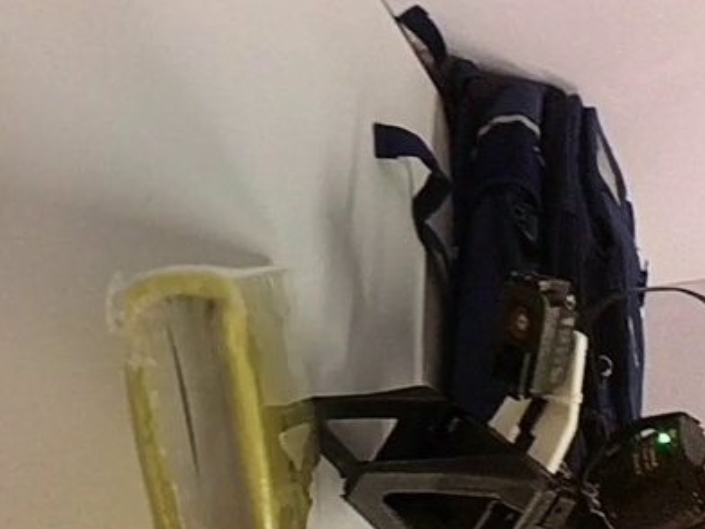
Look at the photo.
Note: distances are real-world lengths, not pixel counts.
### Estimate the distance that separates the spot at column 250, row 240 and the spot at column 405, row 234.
17.8 centimetres

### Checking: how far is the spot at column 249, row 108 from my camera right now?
28.2 centimetres

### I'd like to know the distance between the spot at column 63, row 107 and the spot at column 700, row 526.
34.7 centimetres

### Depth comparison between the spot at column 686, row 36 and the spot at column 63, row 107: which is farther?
the spot at column 686, row 36

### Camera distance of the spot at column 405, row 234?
42.7 centimetres

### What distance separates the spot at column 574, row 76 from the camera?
59.0 centimetres

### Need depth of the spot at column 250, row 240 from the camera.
26.9 centimetres

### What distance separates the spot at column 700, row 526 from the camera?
26.6 centimetres

